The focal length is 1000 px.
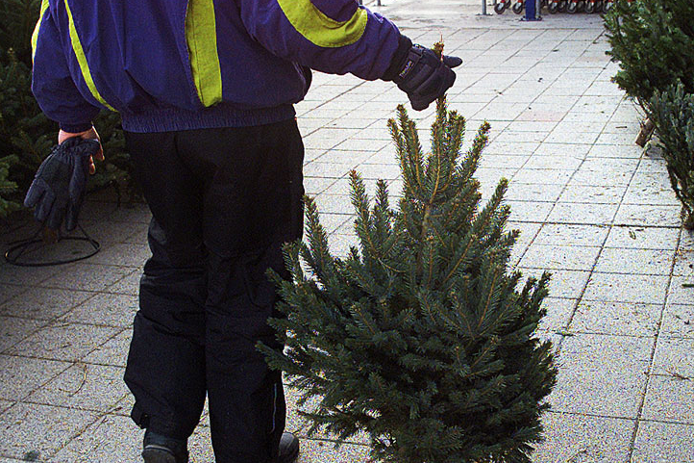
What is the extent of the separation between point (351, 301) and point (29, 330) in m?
2.32

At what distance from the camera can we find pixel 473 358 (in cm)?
278

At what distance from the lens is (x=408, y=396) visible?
283cm

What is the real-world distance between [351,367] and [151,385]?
0.79m

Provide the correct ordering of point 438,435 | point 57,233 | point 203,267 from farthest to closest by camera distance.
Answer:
1. point 57,233
2. point 203,267
3. point 438,435

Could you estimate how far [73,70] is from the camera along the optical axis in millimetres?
3081

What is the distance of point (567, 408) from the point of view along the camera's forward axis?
11.8 ft

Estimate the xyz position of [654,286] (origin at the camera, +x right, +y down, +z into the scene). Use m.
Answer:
(1.45, 0.26, 4.63)

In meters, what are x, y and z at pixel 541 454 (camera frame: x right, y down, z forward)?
(0.66, 0.76, 3.34)

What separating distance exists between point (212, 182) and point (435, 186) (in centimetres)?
67

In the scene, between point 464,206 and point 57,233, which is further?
point 57,233

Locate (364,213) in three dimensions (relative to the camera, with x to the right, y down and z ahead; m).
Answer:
(0.05, -0.05, 2.97)

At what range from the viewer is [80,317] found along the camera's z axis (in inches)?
189

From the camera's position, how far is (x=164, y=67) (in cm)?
287

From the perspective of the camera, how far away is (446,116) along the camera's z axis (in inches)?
117

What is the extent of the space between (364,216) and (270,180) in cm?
32

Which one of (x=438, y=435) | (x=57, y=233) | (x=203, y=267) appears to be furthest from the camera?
(x=57, y=233)

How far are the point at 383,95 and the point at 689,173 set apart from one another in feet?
15.0

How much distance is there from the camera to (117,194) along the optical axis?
644 centimetres

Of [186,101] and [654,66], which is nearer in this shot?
[186,101]

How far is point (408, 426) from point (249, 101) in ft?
3.40

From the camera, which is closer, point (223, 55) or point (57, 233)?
point (223, 55)

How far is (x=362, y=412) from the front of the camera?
9.72ft
